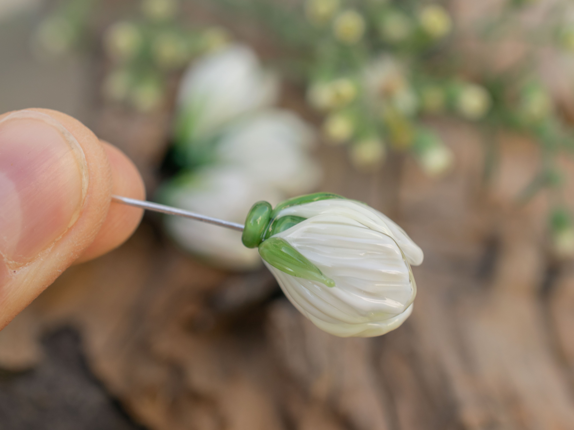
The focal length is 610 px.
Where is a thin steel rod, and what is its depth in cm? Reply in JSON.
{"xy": [175, 211], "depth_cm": 6.0}
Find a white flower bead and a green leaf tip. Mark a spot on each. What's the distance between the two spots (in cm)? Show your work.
White flower bead: pixel (351, 268), depth ≈ 5.4 cm
Green leaf tip: pixel (291, 261), depth ≈ 5.4 cm
Offset across the image ≈ 0.5 cm
Depth offset = 5.4 - 5.4 = 0.0 cm
Distance = √(offset across the image² + depth offset²) = √(0.5² + 0.0²) = 0.5 cm
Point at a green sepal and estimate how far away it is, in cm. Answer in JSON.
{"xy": [295, 203], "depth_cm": 5.8}
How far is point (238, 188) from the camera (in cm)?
8.3
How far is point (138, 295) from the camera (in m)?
0.089
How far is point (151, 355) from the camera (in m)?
0.083
